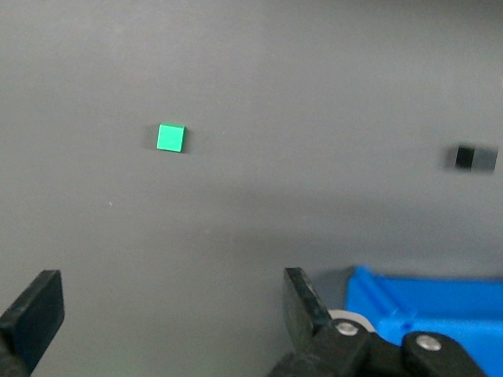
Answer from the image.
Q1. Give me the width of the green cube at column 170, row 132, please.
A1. 3.6 cm, roughly.

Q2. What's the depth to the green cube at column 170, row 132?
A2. It's roughly 54.8 cm from the lens.

